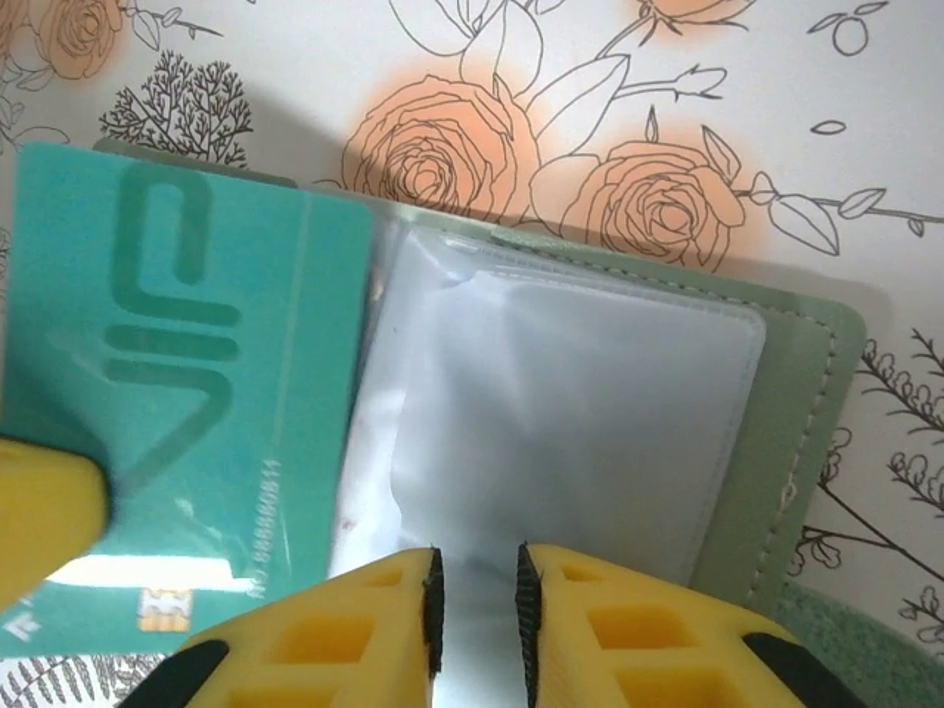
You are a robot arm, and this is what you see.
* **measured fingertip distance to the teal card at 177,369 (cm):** 6
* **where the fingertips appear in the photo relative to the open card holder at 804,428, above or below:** below
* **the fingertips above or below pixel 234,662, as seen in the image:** above
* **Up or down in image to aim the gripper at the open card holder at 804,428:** up
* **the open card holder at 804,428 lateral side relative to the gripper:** right
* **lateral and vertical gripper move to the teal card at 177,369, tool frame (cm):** left: 5 / up: 3
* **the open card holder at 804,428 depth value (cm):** 8
